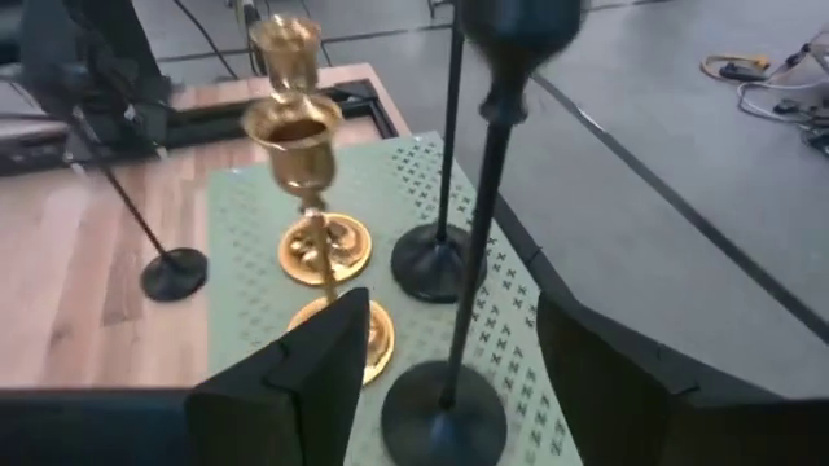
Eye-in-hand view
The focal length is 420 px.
How much up or down, in gripper terms, separates the jaws' aim from the gold candle stick holder at pixel <292, 122>, in millimetres? 41 millimetres up.
Looking down the gripper's axis, how far ahead of the tips is the gold candle stick holder at pixel <292, 122>, in millimetres? Around 57 millimetres.
The gripper must shift which way to line up with the gold candle stick holder at pixel <292, 122>, left or right? Left.
